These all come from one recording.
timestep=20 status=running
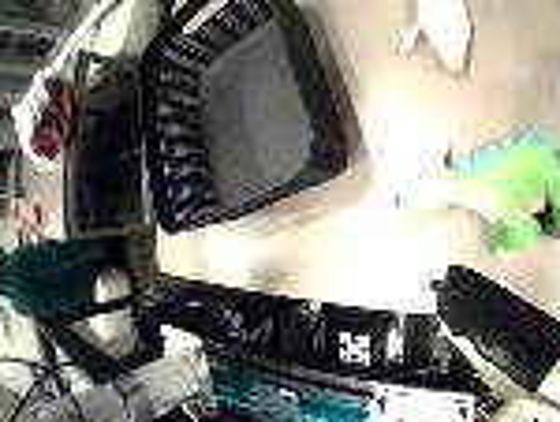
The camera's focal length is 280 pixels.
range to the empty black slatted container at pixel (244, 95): 51.3 centimeters.
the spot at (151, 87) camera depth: 49.8 centimeters.
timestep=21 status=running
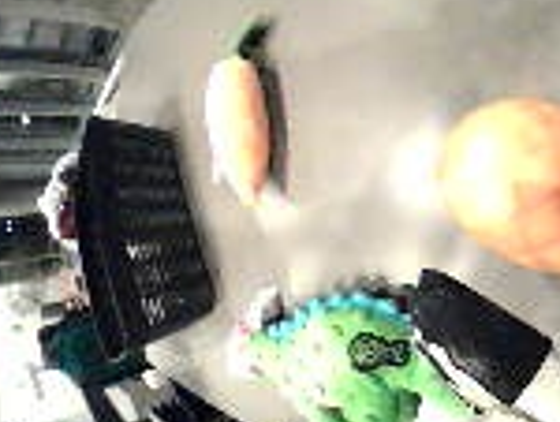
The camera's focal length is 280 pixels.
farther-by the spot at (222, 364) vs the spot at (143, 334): 9.7 centimeters.
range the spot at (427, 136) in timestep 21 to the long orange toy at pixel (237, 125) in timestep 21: 16.9 centimeters.
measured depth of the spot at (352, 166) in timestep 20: 39.9 centimeters.
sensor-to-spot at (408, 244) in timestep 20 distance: 35.3 centimeters.
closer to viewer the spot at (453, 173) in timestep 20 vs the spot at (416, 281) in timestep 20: The spot at (453, 173) in timestep 20.
